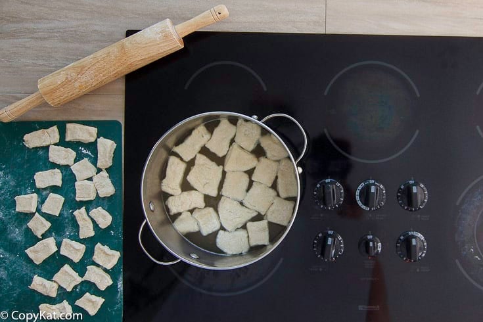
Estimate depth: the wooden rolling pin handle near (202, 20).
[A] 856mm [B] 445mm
A
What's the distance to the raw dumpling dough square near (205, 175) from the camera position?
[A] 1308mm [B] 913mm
B
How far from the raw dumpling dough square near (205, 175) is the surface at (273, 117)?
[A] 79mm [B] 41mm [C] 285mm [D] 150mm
D
